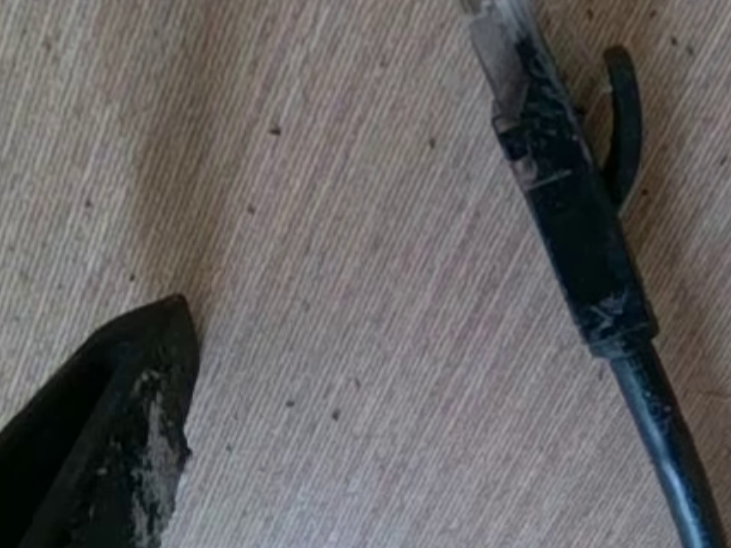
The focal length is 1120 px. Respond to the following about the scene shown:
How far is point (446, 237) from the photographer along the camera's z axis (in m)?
0.124

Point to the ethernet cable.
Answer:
(565,203)

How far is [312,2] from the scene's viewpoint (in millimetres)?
117

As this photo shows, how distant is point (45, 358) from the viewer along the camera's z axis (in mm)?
134

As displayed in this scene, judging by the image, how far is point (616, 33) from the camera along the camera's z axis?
0.114 meters

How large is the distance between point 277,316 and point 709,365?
0.049 meters

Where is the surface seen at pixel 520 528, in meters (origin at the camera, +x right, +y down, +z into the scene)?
(0.019, 0.031, 0.134)

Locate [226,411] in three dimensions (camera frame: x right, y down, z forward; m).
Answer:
(-0.016, 0.016, 0.134)

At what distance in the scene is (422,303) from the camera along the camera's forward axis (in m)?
0.126

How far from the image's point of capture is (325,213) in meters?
0.124

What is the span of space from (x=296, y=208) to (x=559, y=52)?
0.032 meters

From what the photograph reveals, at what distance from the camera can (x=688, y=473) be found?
0.414ft

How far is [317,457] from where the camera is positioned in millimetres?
134

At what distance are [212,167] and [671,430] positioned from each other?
5.8 centimetres

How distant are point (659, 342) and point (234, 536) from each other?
2.23 inches
